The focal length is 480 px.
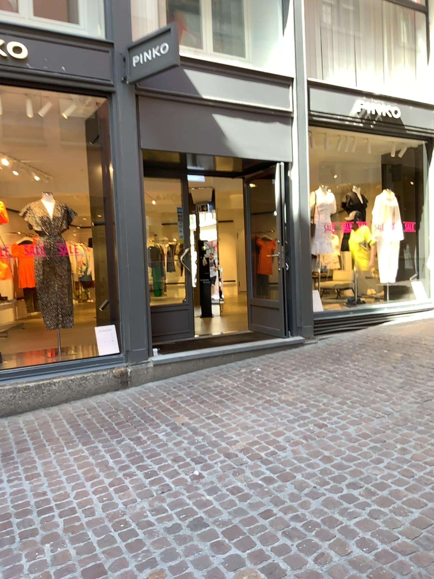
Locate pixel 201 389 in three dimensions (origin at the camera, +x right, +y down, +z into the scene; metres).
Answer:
(-0.16, 0.98, 4.71)

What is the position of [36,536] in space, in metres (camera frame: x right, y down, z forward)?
(-0.94, 1.28, 2.49)

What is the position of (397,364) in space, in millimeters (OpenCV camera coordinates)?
(1765, 749, 4754)

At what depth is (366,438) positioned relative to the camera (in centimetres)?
320

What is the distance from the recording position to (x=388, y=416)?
354 cm

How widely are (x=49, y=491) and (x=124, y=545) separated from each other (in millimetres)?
848

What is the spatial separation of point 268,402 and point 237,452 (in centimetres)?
96

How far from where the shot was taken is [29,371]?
4855 millimetres

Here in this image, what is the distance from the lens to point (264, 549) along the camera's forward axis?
7.12 ft

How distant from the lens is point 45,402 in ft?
15.0

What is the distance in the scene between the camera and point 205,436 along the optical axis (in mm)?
3527

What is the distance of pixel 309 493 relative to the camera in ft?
8.54

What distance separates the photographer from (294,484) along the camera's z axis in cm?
272

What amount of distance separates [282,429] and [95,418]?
164 centimetres

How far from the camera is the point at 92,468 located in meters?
3.19

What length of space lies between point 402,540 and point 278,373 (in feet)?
9.29
